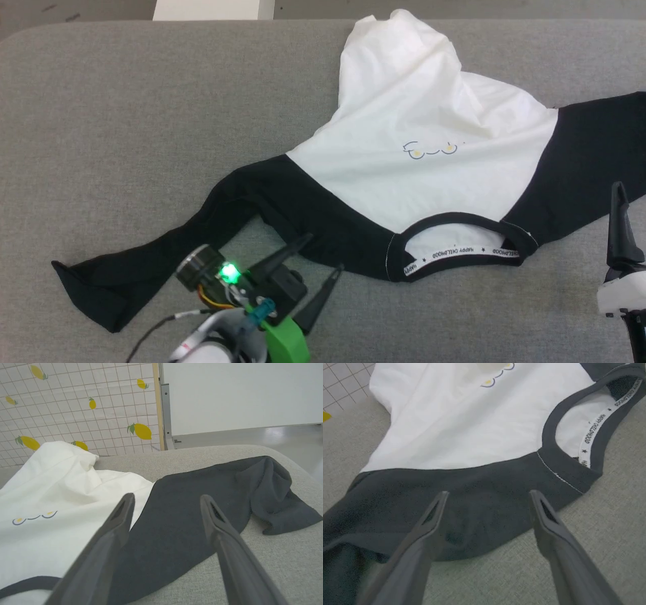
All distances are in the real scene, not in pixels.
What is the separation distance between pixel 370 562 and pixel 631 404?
0.953 ft

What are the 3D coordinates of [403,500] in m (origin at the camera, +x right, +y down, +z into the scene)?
(-0.071, 0.014, 0.174)

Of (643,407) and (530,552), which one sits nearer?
(530,552)

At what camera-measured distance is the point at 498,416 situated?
21.7cm

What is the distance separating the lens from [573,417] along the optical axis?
0.210m

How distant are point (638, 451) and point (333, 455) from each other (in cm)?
31.4

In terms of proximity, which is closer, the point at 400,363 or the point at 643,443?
the point at 643,443

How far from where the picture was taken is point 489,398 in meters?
0.218

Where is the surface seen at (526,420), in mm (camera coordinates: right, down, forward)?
(44, -68, 212)

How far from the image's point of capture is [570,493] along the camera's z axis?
169 millimetres

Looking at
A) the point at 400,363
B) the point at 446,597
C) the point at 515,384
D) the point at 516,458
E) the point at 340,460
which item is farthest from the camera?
the point at 400,363

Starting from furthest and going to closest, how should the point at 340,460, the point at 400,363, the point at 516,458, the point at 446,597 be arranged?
1. the point at 400,363
2. the point at 340,460
3. the point at 516,458
4. the point at 446,597

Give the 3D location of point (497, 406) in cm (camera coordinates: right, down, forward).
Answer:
(1.4, -8.7, 22.2)

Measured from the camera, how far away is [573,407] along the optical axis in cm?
21.5

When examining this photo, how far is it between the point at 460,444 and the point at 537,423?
3.30 inches

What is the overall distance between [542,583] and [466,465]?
116mm

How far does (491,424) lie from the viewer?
21.3cm

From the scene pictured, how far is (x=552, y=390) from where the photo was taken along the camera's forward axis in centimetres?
23.0

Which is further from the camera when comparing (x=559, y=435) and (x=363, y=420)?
(x=363, y=420)

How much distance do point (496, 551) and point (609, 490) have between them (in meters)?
0.108

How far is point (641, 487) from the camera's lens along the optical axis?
170mm

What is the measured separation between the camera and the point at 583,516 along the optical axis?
160mm

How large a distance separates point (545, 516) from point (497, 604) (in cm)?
8.2
